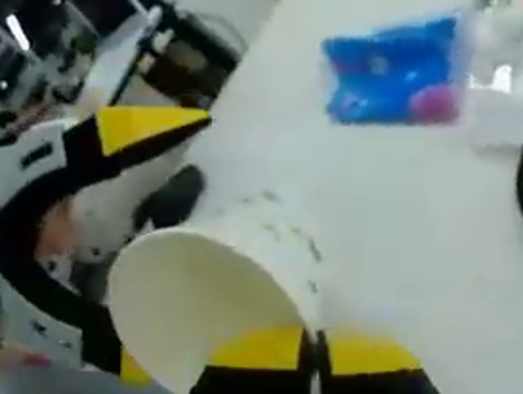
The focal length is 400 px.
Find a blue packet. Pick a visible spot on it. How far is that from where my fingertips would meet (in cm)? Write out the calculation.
Where the fingertips would meet: pixel (344, 314), depth ~ 12.8 cm
Blue packet: pixel (396, 71), depth ~ 31.3 cm
Forward = object depth - fingertip depth = 31.3 - 12.8 = 18.5 cm
Right of the fingertips ~ 5.6 cm
Down from the fingertips ~ -11.7 cm
Total distance = sqrt(forward**2 + right**2 + down**2) = sqrt(18.5**2 + 5.6**2 + (-11.7)**2) = 22.6 cm
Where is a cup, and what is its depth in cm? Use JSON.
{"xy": [209, 295], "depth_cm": 11.4}
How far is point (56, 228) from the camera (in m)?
0.18
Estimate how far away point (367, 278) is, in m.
0.25
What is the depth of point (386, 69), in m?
0.32
